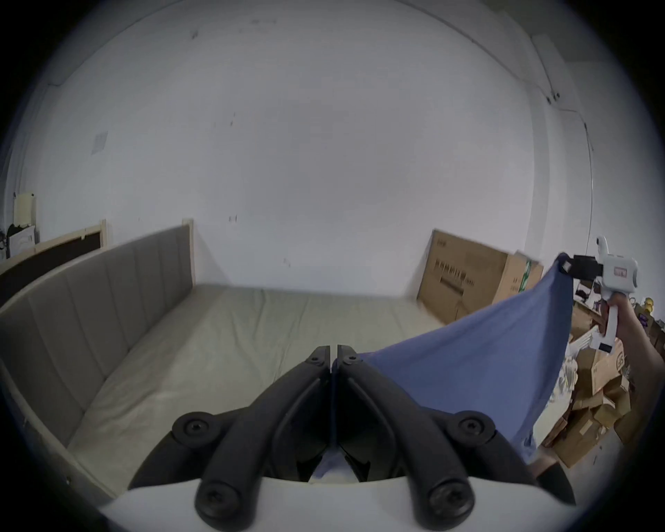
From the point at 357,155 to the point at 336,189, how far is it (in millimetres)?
237

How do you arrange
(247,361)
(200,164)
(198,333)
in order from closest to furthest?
(247,361), (198,333), (200,164)

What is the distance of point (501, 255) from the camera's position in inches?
27.40

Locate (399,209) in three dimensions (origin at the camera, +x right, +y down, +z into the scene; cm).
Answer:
(41.5, -35.5, 114.2)

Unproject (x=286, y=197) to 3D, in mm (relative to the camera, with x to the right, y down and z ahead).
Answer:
(-250, -379, 1014)

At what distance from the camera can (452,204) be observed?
3.907ft

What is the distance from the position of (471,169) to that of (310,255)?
135.2 centimetres

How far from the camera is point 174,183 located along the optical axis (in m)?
0.841

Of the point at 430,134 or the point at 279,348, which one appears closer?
the point at 279,348

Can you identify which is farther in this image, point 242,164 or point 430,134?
point 430,134

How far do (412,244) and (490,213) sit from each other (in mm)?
862

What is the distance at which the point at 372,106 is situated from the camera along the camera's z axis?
2.992ft

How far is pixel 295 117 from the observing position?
0.877m

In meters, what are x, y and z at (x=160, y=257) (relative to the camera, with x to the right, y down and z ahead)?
(-0.749, -0.039, 0.641)

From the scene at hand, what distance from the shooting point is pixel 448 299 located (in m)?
1.038

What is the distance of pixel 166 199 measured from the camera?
2.801 ft

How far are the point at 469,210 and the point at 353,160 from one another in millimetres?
962

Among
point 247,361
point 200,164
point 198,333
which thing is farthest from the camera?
point 200,164

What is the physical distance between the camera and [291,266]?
1.132 m

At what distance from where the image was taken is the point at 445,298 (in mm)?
1060

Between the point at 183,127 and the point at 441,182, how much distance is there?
168.5 centimetres

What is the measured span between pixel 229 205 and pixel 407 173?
3.498ft
